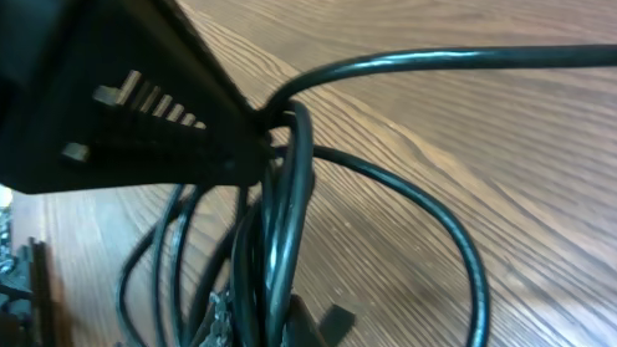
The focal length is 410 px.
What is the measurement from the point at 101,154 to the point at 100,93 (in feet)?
0.072

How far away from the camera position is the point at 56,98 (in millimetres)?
92

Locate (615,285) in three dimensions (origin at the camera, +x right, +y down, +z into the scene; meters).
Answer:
(0.149, 0.055, 0.212)

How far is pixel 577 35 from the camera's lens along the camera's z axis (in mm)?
294

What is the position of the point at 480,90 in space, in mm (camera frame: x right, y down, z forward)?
(126, -61, 307)

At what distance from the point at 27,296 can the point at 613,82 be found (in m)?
0.518

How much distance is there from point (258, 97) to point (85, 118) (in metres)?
0.337

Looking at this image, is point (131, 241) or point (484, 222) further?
point (131, 241)

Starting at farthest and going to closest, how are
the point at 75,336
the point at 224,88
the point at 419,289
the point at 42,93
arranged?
1. the point at 75,336
2. the point at 419,289
3. the point at 224,88
4. the point at 42,93

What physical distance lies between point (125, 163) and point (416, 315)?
0.638 feet

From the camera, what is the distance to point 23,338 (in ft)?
1.147

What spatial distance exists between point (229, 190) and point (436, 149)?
0.186 metres

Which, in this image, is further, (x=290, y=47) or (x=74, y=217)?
(x=74, y=217)

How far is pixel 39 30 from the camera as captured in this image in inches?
2.77

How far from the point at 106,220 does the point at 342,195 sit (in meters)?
0.293

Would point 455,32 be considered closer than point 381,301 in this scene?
No

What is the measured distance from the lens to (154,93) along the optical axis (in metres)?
0.110

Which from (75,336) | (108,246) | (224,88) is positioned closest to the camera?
(224,88)

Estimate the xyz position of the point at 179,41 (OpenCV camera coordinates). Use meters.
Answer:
(-0.037, -0.038, 0.112)

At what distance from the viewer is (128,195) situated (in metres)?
0.451

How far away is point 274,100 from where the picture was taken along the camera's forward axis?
137 millimetres

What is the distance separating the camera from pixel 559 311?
21.6 centimetres

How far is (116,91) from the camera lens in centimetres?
10.3
